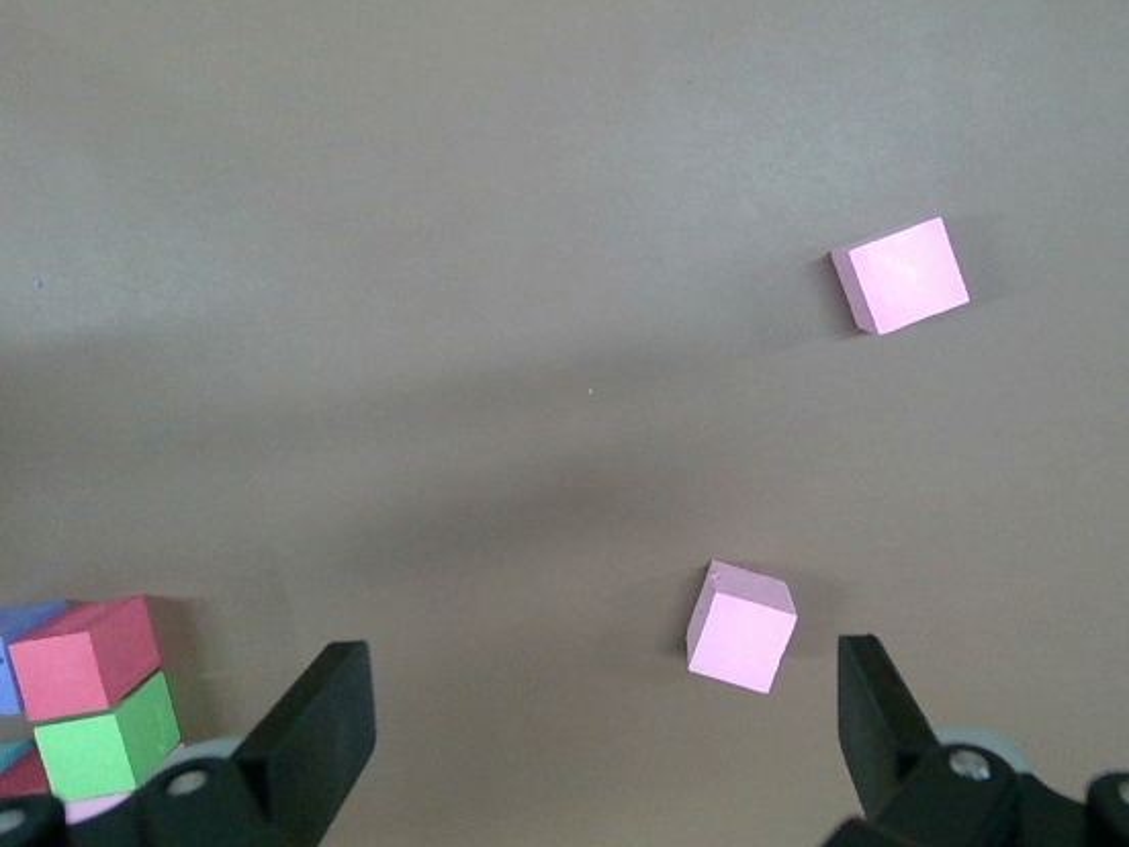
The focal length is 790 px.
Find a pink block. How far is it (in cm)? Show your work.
Pixel: (743, 622)
Opposite edges: (723, 680), (758, 575)
Size in pixels = √((758 − 723)² + (680 − 575)²) = 111 px
Real size ≈ 7.7 cm
Distance from the camera = focal length × real size / size in pixels = 790 × 7.7 / 111 = 54.8 cm
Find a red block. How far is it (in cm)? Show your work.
Pixel: (78, 663)
Opposite edges: (71, 609), (100, 711)
Size in pixels = √((100 − 71)² + (711 − 609)²) = 106 px
Real size ≈ 8.1 cm
Distance from the camera = focal length × real size / size in pixels = 790 × 8.1 / 106 = 60.4 cm
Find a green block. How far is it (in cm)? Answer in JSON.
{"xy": [107, 753], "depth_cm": 57.2}
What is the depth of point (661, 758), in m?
0.621
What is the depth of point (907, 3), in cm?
54.2
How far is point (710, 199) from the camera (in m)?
0.563
